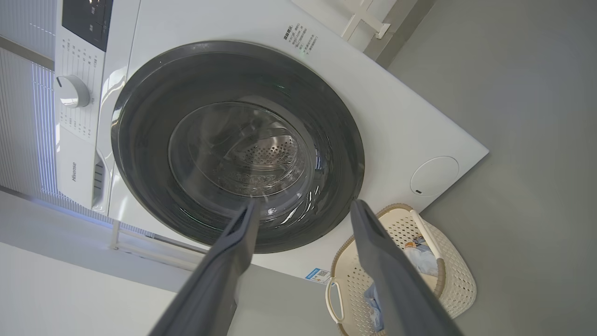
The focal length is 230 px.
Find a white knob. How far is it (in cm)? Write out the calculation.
Location: (72, 91)
Opposite edges: (70, 75), (73, 107)
Size in pixels = √((73 − 70)² + (107 − 75)²) = 32 px
Physical size ≈ 5.6 cm
Distance = focal length × physical size / size in pixels = 230 × 5.6 / 32 = 40.2 cm
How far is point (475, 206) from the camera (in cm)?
47.4
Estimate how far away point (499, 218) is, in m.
0.423
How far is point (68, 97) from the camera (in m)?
0.392
